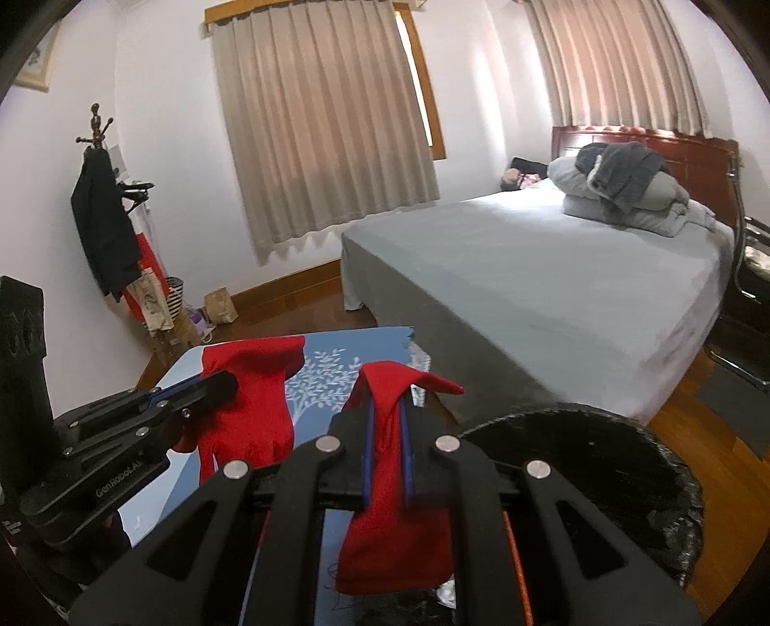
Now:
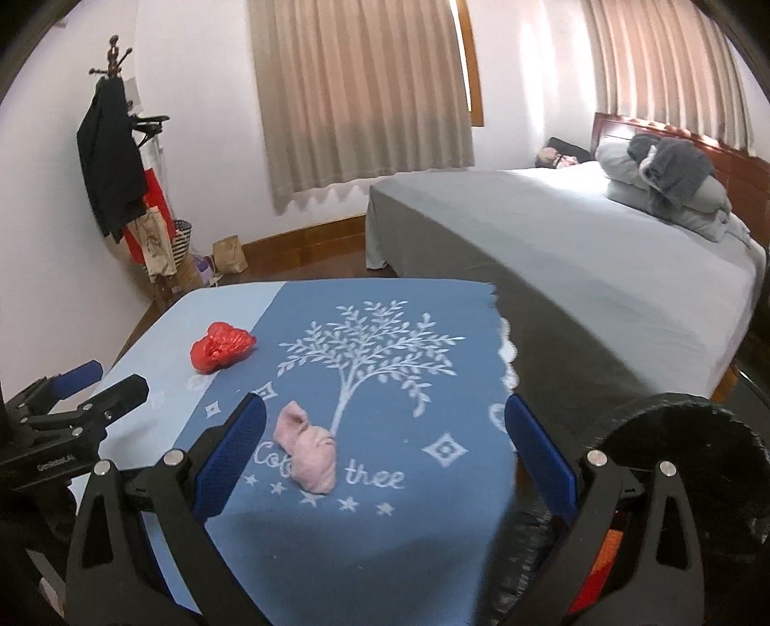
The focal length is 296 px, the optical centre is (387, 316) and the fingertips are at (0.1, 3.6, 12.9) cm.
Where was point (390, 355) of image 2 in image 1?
[327, 389]
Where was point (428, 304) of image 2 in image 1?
[359, 350]
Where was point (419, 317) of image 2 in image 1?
[351, 360]
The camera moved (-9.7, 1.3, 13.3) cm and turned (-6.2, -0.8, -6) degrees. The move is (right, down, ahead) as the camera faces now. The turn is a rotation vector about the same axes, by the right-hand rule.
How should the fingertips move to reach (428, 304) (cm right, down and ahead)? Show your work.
In image 1: (359, 350)
Lens distortion: small
Corrected for the turn = (359, 350) rotated by (6.2, 0.8, 6) degrees = (362, 315)
Parallax in x = 362 - 428 = -66 px
Pixels from centre = 362 - 387 = -25 px
Depth = (focal length * move right - pixels from centre * move ahead) / parallax = (296 * (-9.7) - (-25) * 13.3) / (-66) = (-2871.2 - (-332.5)) / (-66) = -2538.7 / (-66) = 38.5 cm
Right of the camera = (x - centre x) * depth / focal length = (428 - 387) * 38.5 / 296 = 5.3 cm
Down from the camera = (y - centre y) * depth / focal length = (304 - 316) * 38.5 / 296 = -1.6 cm
Offset = (right, down, depth) - fingertips = (5.3, -1.6, 38.5) - (0.1, 3.6, 12.9) = (5.2, -5.2, 25.6) cm
Is that point where the fingertips would close? no
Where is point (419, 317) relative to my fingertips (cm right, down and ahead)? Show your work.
In image 1: (351, 360)
Lens distortion: small
Corrected for the turn = (351, 360) rotated by (6.2, 0.8, 6) degrees = (353, 324)
Parallax in x = 353 - 419 = -66 px
Pixels from centre = 353 - 387 = -34 px
Depth = (focal length * move right - pixels from centre * move ahead) / parallax = (296 * (-9.7) - (-34) * 13.3) / (-66) = (-2871.2 - (-452.2)) / (-66) = -2419 / (-66) = 36.7 cm
Right of the camera = (x - centre x) * depth / focal length = (419 - 387) * 36.7 / 296 = 4.0 cm
Down from the camera = (y - centre y) * depth / focal length = (317 - 316) * 36.7 / 296 = 0.1 cm
Offset = (right, down, depth) - fingertips = (4.0, 0.1, 36.7) - (0.1, 3.6, 12.9) = (3.9, -3.5, 23.8) cm
Is that point where the fingertips would close? no
